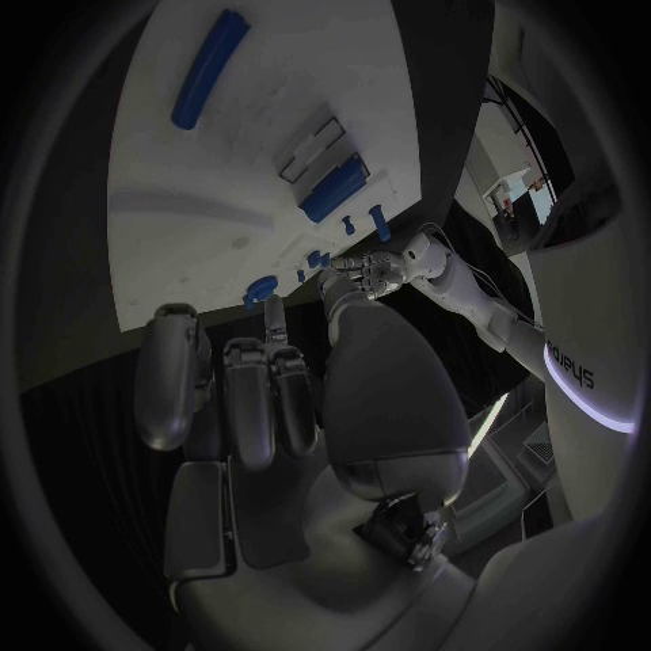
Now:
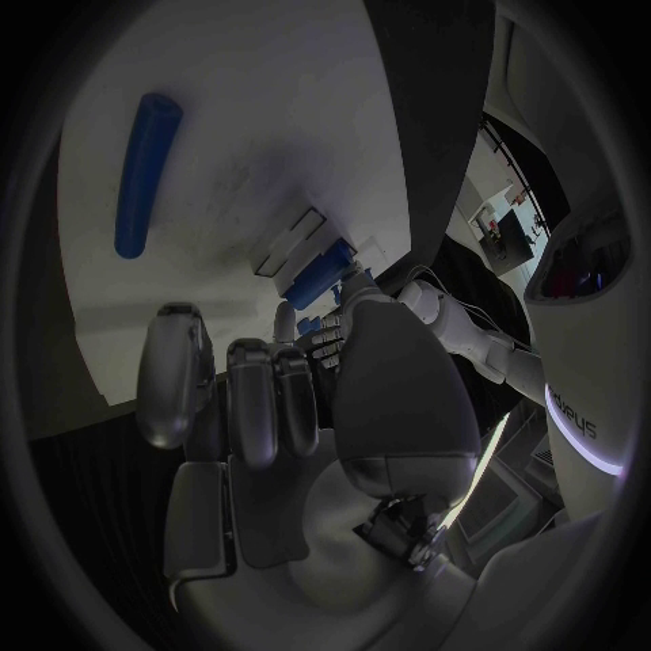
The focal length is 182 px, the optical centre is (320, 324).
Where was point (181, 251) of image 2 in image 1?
[218, 143]
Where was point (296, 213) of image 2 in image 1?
[320, 123]
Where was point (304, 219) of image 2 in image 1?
[326, 127]
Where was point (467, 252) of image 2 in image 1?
[479, 226]
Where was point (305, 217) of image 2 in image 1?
[328, 126]
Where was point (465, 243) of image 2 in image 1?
[478, 217]
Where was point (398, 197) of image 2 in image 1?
[409, 133]
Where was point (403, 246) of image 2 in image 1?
[414, 193]
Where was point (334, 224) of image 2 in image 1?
[351, 139]
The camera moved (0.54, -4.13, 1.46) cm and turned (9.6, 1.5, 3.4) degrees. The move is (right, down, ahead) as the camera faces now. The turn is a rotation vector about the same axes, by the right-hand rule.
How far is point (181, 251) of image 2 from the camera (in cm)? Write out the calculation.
Same point in image 1: (218, 143)
Lens distortion: too large to triangulate
Estimated depth ~ 8.1 cm
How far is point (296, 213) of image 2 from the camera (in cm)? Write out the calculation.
Same point in image 1: (320, 123)
Lens distortion: too large to triangulate
Estimated depth ~ 9.8 cm
